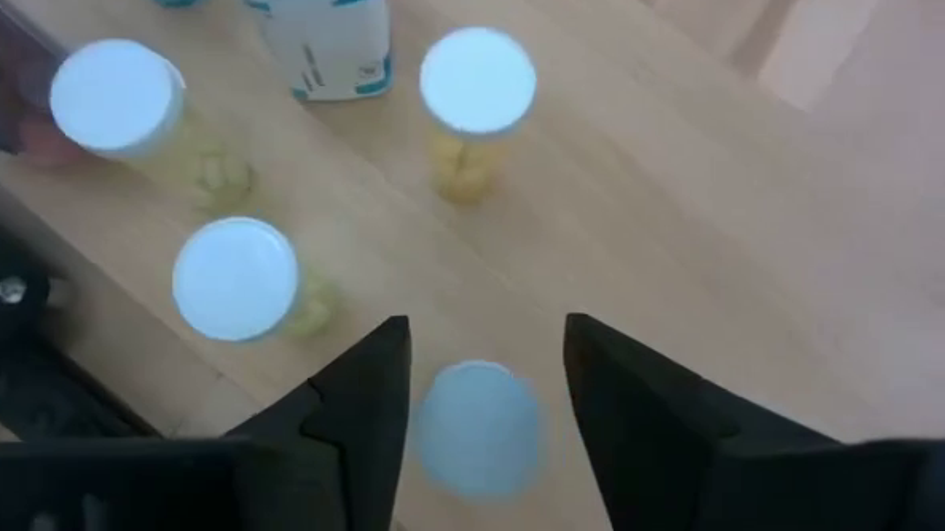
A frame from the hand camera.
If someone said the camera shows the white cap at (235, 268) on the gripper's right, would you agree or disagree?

disagree

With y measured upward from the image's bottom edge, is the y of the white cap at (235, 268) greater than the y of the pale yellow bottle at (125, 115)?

no

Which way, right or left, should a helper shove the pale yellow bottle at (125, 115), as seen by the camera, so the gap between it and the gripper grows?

left

